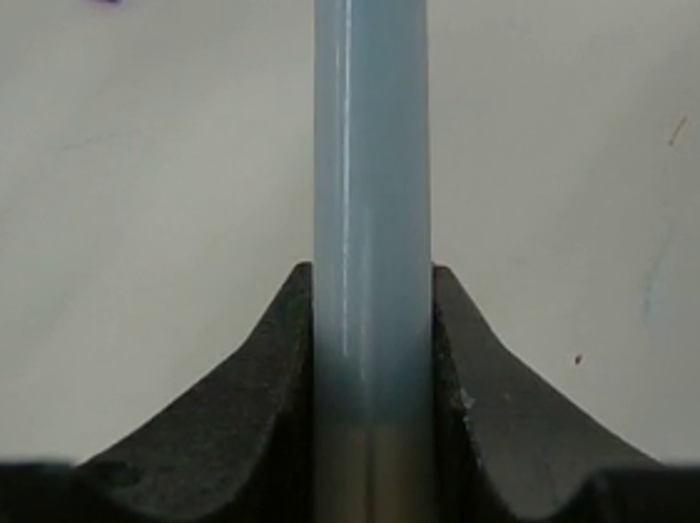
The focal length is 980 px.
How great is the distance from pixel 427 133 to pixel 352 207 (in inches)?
0.54

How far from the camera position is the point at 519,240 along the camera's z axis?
0.38 metres

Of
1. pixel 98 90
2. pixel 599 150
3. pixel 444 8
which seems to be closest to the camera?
pixel 599 150

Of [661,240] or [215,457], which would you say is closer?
[215,457]

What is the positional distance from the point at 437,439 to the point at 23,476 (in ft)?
0.27

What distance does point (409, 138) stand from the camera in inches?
4.46

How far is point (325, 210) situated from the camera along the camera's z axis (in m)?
0.12

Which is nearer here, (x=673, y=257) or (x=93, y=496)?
(x=93, y=496)

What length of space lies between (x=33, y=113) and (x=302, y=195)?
186 millimetres

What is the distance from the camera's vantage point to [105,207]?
0.48 metres

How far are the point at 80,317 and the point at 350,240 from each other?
1.209ft

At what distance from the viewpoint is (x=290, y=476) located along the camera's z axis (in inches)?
3.11

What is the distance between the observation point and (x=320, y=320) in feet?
0.39

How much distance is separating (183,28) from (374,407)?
1.408 ft

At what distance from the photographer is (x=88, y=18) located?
54.1cm

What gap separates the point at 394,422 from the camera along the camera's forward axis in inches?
4.37

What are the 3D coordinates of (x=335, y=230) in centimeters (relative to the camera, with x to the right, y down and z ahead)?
(-0.2, -0.4, 11.3)

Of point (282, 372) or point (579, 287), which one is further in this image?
point (579, 287)

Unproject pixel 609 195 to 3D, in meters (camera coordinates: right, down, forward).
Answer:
(0.100, -0.026, 0.372)

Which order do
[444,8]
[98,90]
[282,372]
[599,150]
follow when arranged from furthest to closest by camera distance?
[98,90] → [444,8] → [599,150] → [282,372]

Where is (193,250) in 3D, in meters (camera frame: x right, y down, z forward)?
(-0.071, -0.006, 0.445)

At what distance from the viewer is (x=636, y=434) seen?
33.5 cm
